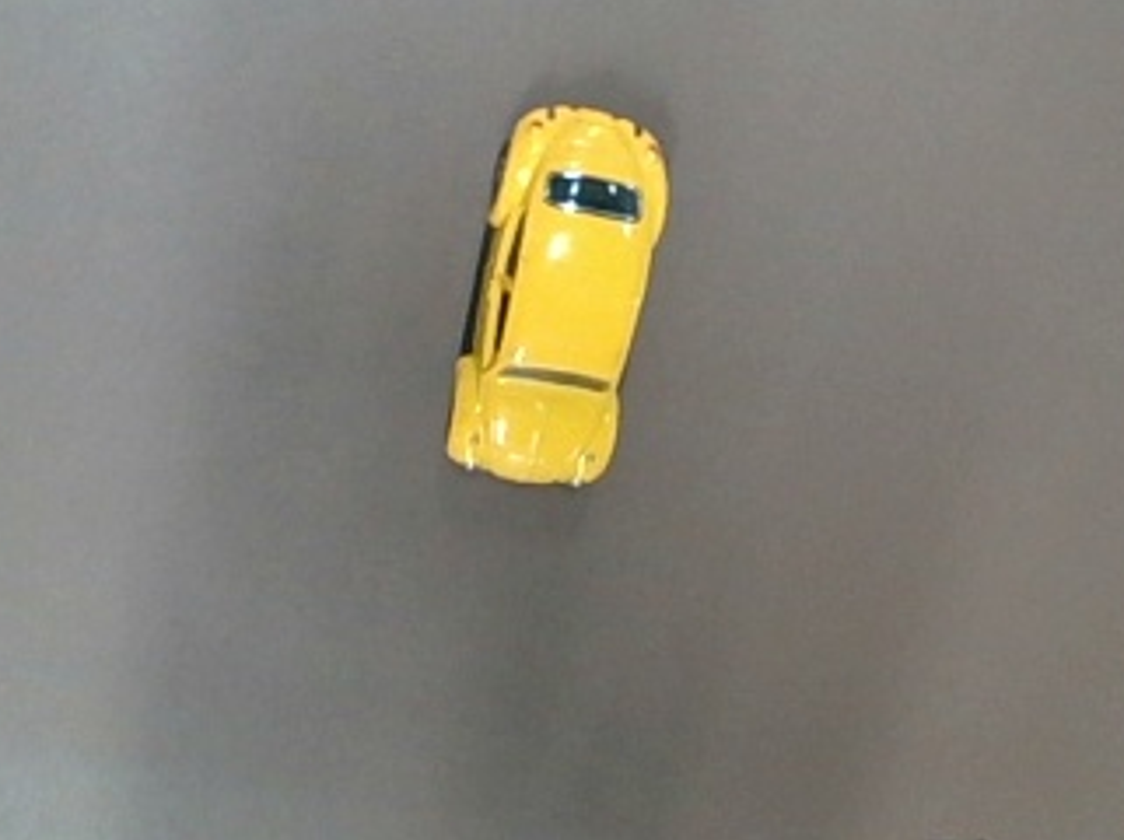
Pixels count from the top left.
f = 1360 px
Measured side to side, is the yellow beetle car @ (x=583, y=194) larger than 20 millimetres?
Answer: Yep.
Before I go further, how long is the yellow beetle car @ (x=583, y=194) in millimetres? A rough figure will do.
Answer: About 108 millimetres.
